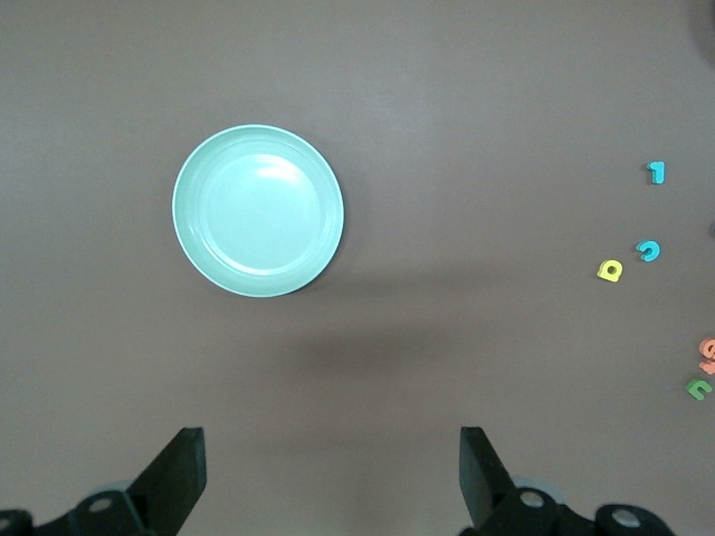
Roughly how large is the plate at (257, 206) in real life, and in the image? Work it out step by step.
True size ≈ 19.7 cm
Edge pixels: (258, 125), (258, 296)
Size in pixels = 296 - 125 = 171 px
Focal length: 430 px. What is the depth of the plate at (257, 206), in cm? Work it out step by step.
Distance from the camera = focal length · true size / size in pixels = 430 · 19.7 / 171 = 49.5 cm
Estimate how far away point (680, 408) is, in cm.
56.7
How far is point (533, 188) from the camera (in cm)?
51.5
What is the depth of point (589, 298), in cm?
54.0
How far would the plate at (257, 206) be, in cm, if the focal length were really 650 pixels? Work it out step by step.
Distance from the camera = focal length · true size / size in pixels = 650 · 19.7 / 171 = 74.9 cm
